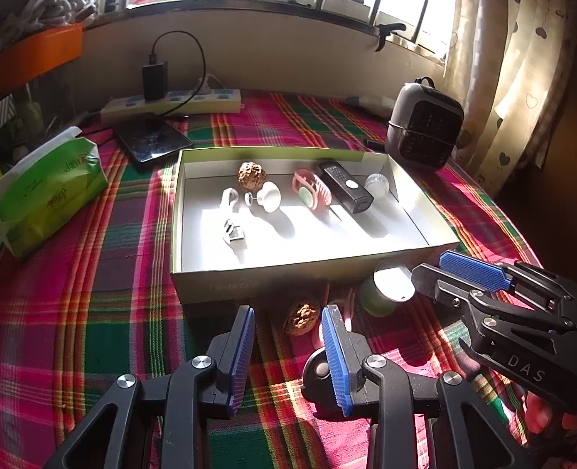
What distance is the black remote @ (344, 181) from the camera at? around 9.9 in
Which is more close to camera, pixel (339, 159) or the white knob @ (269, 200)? the white knob @ (269, 200)
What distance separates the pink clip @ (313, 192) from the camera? around 9.4 in
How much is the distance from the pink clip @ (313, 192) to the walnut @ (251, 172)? around 2.4 in
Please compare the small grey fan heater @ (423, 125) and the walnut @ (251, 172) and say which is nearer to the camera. the walnut
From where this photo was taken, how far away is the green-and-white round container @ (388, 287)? around 6.3 in
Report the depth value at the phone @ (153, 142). around 11.0 in
